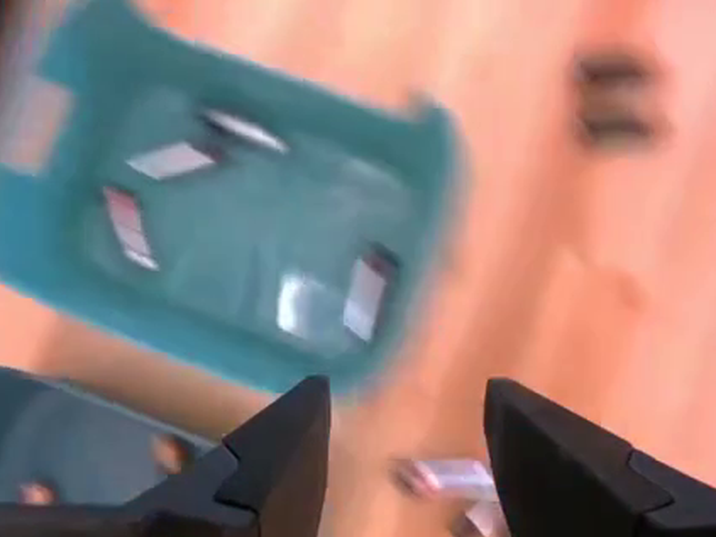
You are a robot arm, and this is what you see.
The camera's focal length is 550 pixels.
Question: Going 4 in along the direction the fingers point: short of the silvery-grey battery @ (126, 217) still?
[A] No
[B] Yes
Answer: [B] Yes

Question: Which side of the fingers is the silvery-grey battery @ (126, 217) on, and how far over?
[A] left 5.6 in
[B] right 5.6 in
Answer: [A] left 5.6 in

